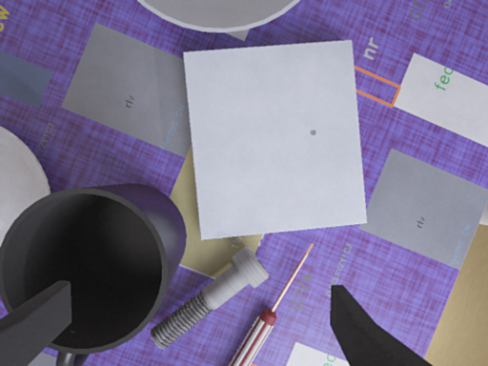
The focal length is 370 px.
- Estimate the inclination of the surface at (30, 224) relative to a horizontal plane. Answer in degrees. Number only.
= 90
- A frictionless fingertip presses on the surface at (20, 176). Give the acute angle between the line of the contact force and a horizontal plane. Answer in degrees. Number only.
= 90
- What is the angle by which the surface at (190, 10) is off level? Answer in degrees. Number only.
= 37
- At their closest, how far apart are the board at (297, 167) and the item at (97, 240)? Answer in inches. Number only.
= 0.5
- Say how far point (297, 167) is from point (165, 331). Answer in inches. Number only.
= 6.6
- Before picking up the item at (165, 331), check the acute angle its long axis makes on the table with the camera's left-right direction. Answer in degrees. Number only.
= 37
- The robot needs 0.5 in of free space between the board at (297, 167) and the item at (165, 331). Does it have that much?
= No.
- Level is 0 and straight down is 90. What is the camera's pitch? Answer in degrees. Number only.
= 86
